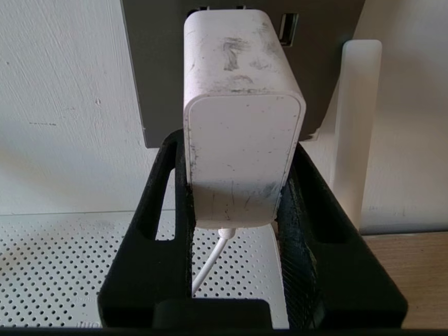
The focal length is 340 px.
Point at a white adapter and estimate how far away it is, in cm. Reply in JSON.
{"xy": [244, 101], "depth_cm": 8.3}
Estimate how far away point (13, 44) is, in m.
0.143
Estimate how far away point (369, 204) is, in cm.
24.0
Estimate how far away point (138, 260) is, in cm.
7.6
